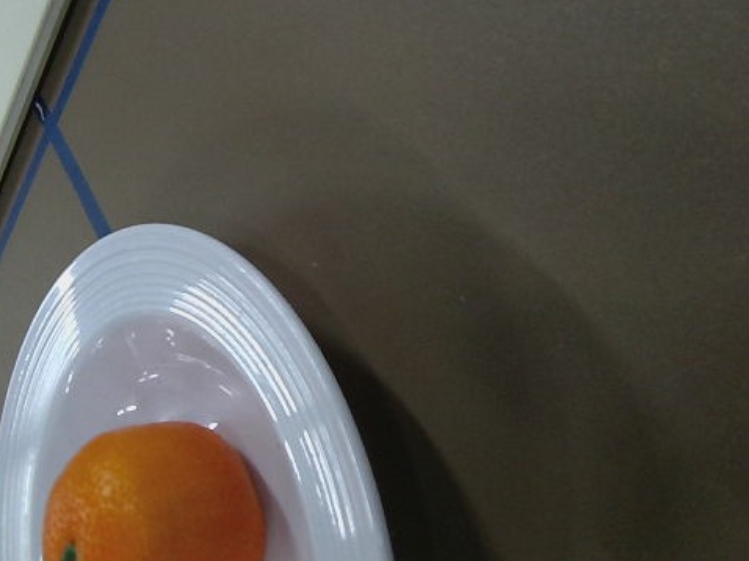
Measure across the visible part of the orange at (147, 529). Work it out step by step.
Actual size ≈ 6.1 cm
Opposite edges: (44, 529), (264, 529)
Apparent size = 264 − 44 = 220 px
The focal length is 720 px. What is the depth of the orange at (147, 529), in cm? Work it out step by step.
Depth = focal length × actual size ÷ apparent size = 720 × 6.1 ÷ 220 = 20.0 cm
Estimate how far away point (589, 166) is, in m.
0.167
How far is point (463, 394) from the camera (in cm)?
18.6
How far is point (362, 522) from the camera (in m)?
0.160
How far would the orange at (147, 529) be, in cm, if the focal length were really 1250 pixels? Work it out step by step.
Depth = focal length × actual size ÷ apparent size = 1250 × 6.1 ÷ 220 = 34.7 cm
